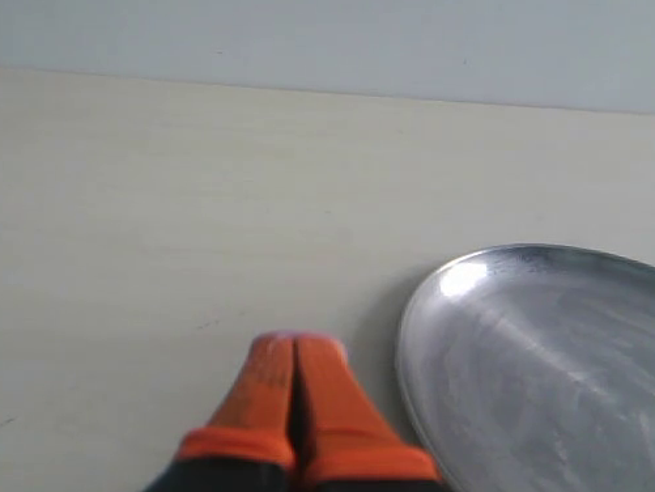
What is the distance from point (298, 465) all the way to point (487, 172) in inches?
20.23

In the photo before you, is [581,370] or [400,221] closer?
[581,370]

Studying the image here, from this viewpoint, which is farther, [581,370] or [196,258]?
[196,258]

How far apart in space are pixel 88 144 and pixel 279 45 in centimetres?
22.9

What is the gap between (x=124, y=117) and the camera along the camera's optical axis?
0.58 metres

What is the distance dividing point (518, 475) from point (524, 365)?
3.01 inches

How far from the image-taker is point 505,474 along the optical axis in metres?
0.32

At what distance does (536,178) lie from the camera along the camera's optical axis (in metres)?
0.59

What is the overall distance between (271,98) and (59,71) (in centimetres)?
22.0

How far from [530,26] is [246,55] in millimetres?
297

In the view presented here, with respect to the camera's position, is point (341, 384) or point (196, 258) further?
point (196, 258)

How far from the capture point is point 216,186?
1.665 ft

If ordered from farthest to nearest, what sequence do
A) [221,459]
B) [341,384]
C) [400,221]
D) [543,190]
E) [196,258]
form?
1. [543,190]
2. [400,221]
3. [196,258]
4. [341,384]
5. [221,459]

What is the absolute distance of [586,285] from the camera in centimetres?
44.7

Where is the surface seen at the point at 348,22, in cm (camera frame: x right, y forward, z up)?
(2.1, 65.1, 22.8)

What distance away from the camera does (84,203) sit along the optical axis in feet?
1.52

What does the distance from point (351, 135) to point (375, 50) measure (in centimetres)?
12.0

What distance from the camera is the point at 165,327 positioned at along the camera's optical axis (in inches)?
14.82

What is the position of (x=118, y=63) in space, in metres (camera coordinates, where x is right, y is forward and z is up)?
(-0.215, 0.646, 0.187)

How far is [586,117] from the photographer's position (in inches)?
28.32

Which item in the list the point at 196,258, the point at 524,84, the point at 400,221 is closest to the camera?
the point at 196,258

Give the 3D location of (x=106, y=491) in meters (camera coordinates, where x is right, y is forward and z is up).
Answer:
(-0.099, 0.292, -0.110)

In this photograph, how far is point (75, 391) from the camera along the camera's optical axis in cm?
33.2
